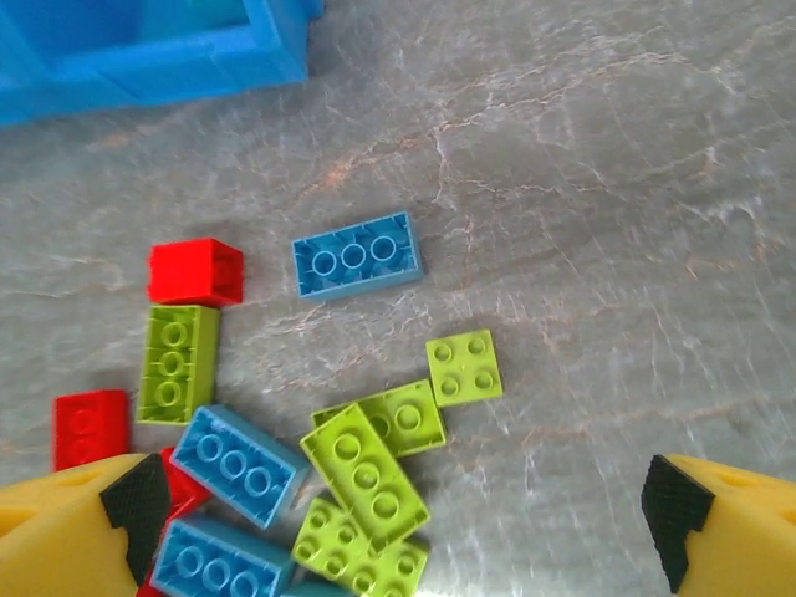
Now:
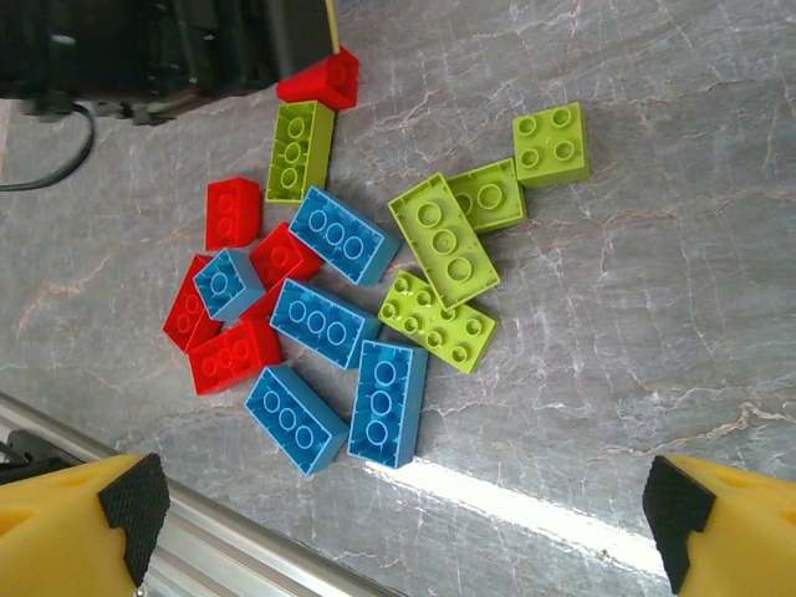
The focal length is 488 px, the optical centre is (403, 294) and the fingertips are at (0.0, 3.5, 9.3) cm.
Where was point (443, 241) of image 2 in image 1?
[364, 475]
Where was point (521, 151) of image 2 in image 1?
[439, 377]
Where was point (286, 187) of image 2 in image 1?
[166, 404]
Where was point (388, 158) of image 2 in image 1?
[286, 364]
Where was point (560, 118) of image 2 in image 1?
[475, 347]
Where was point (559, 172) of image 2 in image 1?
[478, 398]
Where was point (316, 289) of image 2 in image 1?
[211, 526]
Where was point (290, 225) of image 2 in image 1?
[174, 452]
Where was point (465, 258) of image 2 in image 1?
[390, 491]
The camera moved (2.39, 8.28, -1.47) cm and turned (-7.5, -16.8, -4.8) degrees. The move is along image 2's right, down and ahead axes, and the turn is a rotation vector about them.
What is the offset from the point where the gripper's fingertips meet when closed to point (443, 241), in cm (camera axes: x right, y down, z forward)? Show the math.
Match in image 1: (364, 475)
Lens distortion: small
Corrected for the turn = (364, 475) rotated by (7.5, 16.8, 4.8) degrees = (495, 409)
Shift in y = 409 - 241 = 168 px
Pixels from centre = 409 - 294 = 115 px
Depth = (focal length * move down - pixels from centre * move ahead) / shift = (488 * 8.28 - 115 * (-1.47)) / 168 = (4040.64 - (-169.05)) / 168 = 4209.69 / 168 = 25.1 cm
Right of the camera = (x - centre x) * depth / focal length = (443 - 403) * 25.1 / 488 = 2.1 cm
Down from the camera = (y - centre y) * depth / focal length = (241 - 294) * 25.1 / 488 = -2.7 cm
From the fingertips = (right, down, depth) - fingertips = (2.1, -2.7, 25.1) - (0.0, 3.5, 9.3) = (2.1, -6.2, 15.8) cm
If I closed now, would that point be between the fingertips? no
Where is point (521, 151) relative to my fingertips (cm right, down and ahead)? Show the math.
Match in image 1: (439, 377)
Lens distortion: small
Corrected for the turn = (439, 377) rotated by (7.5, 16.8, 4.8) degrees = (584, 324)
Shift in y = 324 - 151 = 173 px
Pixels from centre = 324 - 294 = 30 px
Depth = (focal length * move down - pixels from centre * move ahead) / shift = (488 * 8.28 - 30 * (-1.47)) / 173 = (4040.64 - (-44.1)) / 173 = 4084.74 / 173 = 23.6 cm
Right of the camera = (x - centre x) * depth / focal length = (521 - 403) * 23.6 / 488 = 5.7 cm
Down from the camera = (y - centre y) * depth / focal length = (151 - 294) * 23.6 / 488 = -6.9 cm
From the fingertips = (right, down, depth) - fingertips = (5.7, -6.9, 23.6) - (0.0, 3.5, 9.3) = (5.7, -10.4, 14.3) cm
If I closed now, would that point be between the fingertips? no
